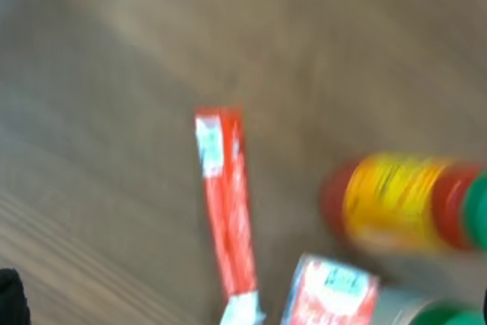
how much do we shift the wrist sideways to center the fingers on the red stick pack located at (218, 121)
(Unit: centimetres) Roughly is fine. Tell me briefly.
Around 3 centimetres to the left.

I need the approach-axis distance from the fingertips to the red stick pack located at (218, 121). (Unit: centimetres) Roughly is fine. Tell me briefly.
Estimated 22 centimetres.

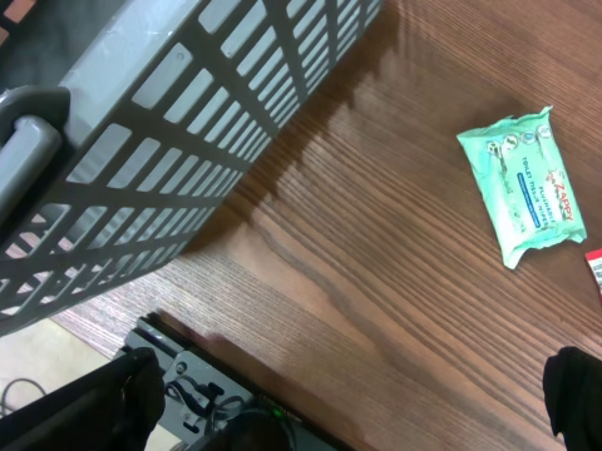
how much do we shift the wrist sideways to center the fingers on the grey plastic lattice basket located at (184, 75)
(Unit: centimetres) Roughly is fine. Tell me briefly.
Around 7 centimetres to the left.

I need the approach-axis distance from the fingertips to the grey plastic lattice basket located at (184, 75). (Unit: centimetres) Roughly is fine. Tell me briefly.
Estimated 9 centimetres.

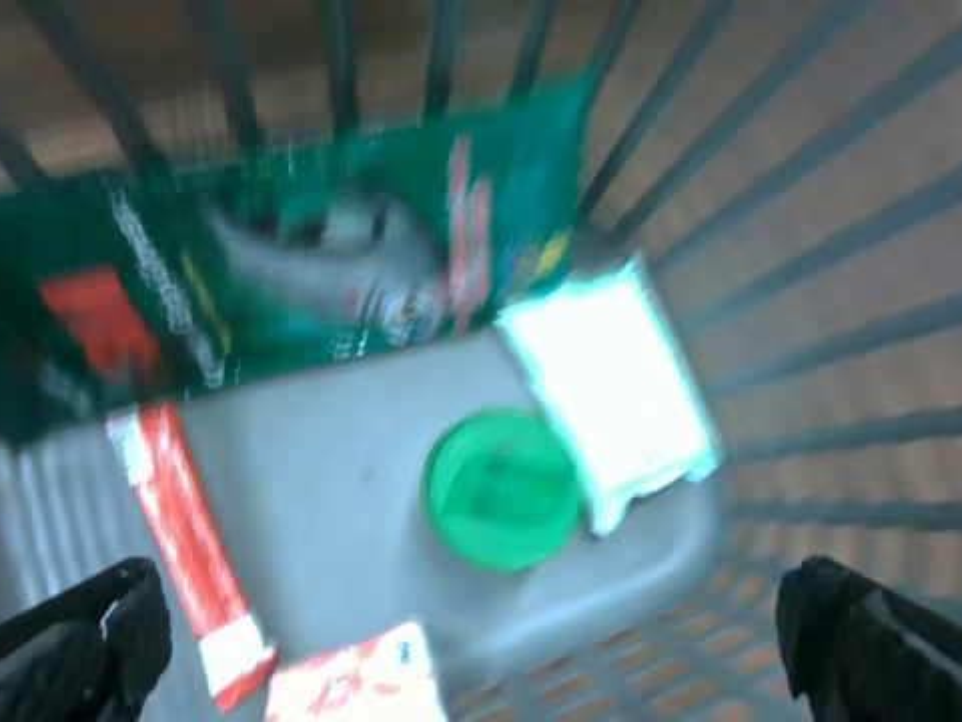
how much do we shift the wrist sideways to center the fingers on the green pack located at (95, 293)
(Unit: centimetres) Roughly is fine. Tell me briefly.
Around 15 centimetres to the left.

I need the approach-axis distance from the fingertips to the green pack located at (95, 293). (Unit: centimetres) Roughly is fine. Tell me briefly.
Estimated 17 centimetres.

